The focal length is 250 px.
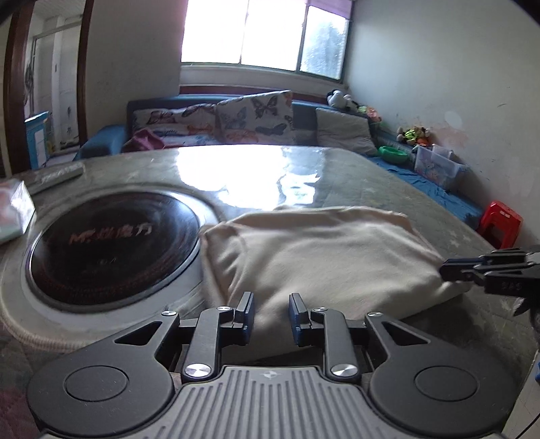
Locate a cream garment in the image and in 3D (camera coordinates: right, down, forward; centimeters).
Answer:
[313, 250], at (4.1, 1.2, 24.3)

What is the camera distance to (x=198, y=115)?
5.279 feet

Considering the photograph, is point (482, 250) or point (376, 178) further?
point (376, 178)

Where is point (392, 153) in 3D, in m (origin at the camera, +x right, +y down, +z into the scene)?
(1.040, -0.730, 1.916)

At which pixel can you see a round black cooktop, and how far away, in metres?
(114, 243), 0.249 metres

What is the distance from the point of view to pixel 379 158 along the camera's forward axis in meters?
2.011

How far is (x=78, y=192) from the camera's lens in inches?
13.17

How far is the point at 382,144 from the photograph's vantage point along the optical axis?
222.8 centimetres

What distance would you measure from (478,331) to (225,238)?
289 millimetres

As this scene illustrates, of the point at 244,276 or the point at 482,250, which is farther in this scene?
the point at 482,250

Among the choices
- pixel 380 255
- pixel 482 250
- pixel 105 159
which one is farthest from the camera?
pixel 105 159

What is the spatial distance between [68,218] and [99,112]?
5.987ft

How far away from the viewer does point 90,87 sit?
1286 millimetres

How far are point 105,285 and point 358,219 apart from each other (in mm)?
292

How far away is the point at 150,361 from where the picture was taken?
0.060 m

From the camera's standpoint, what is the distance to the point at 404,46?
5.839 feet

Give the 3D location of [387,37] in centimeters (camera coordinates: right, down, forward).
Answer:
(128.7, -223.7, 191.3)

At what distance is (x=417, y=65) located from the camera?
174.3 cm

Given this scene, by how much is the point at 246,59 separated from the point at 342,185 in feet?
8.698
